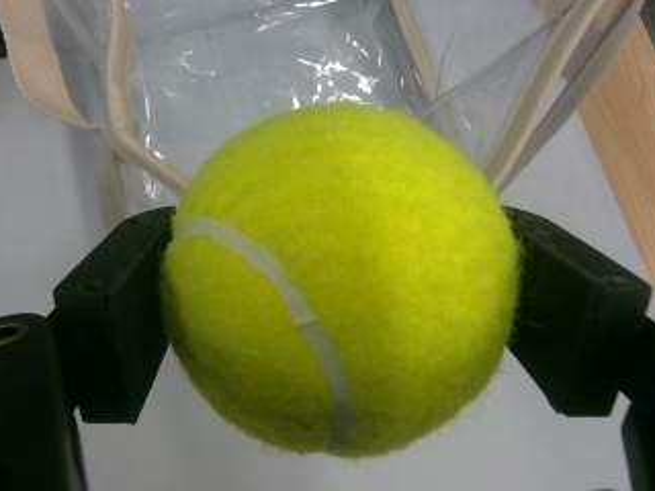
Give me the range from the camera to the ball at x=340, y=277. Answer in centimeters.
About 6.9 centimeters.
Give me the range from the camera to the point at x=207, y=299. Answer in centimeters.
About 7.6 centimeters.
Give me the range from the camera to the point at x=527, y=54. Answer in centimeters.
About 16.5 centimeters.
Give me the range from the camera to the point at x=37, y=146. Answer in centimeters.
About 32.9 centimeters.
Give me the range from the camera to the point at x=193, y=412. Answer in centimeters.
About 30.4 centimeters.
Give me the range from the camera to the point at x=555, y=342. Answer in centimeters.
About 8.4 centimeters.
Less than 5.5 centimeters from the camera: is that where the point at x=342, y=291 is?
Nope.
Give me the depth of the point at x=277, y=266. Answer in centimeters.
About 7.1 centimeters.
